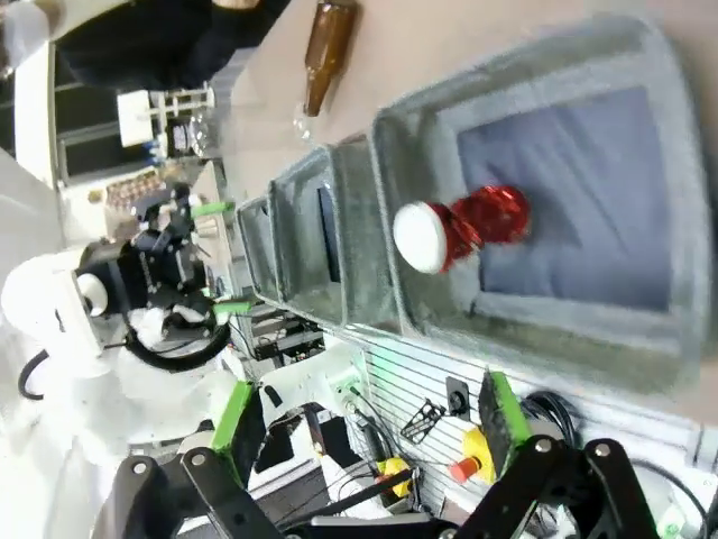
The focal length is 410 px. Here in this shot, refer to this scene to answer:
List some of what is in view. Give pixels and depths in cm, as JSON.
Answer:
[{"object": "red can", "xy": [460, 225], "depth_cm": 30.1}]

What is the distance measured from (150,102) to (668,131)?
5.219 m

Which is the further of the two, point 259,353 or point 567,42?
point 259,353

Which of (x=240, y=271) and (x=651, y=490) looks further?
(x=240, y=271)

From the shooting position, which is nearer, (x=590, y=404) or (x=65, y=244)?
(x=590, y=404)

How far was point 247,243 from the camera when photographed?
3.178 ft

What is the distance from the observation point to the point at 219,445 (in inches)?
4.06

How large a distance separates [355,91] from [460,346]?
1.259 ft

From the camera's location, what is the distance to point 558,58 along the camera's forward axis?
0.242 m

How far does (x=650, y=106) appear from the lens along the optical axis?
209 millimetres

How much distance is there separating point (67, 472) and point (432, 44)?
3.741 meters

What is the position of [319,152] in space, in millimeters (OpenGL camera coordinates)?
(-51, 156, -491)

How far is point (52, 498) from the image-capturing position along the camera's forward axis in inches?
78.72

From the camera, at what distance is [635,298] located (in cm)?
25.6

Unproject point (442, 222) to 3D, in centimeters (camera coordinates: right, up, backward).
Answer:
(5.7, 3.7, -27.5)

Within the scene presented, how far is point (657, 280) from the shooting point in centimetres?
23.7

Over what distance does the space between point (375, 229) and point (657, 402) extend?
0.338m

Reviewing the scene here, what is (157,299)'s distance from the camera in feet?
1.165
